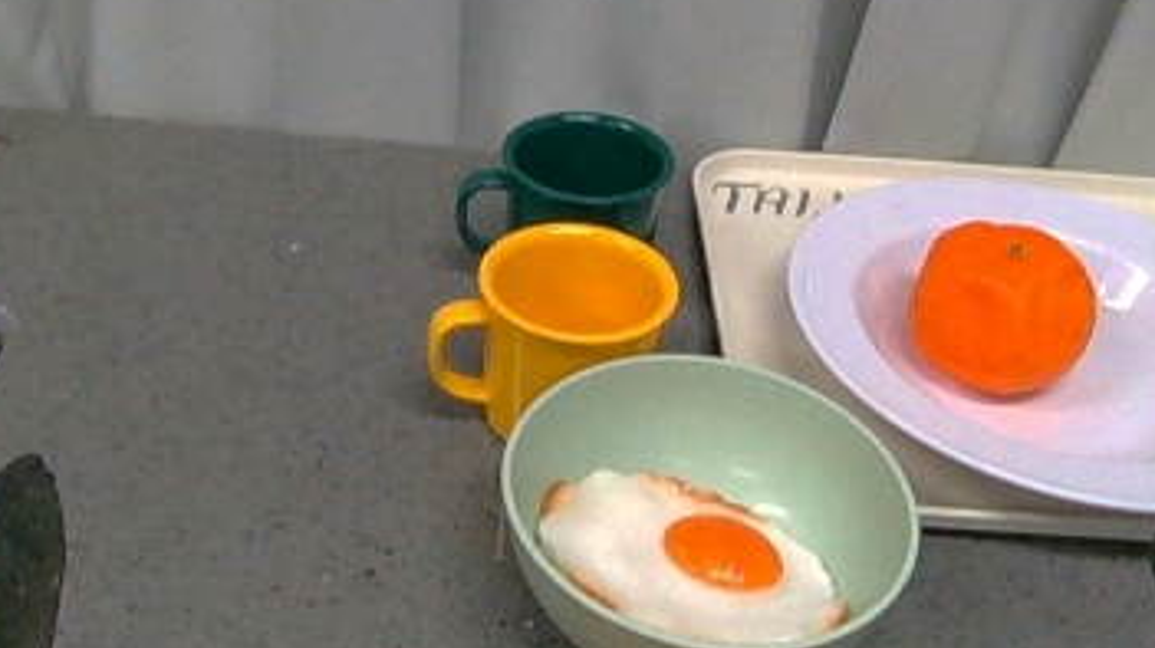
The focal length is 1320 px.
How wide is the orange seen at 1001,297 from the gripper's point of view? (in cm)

roughly 7.1 cm

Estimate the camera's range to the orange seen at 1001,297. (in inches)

20.9 in from the camera.

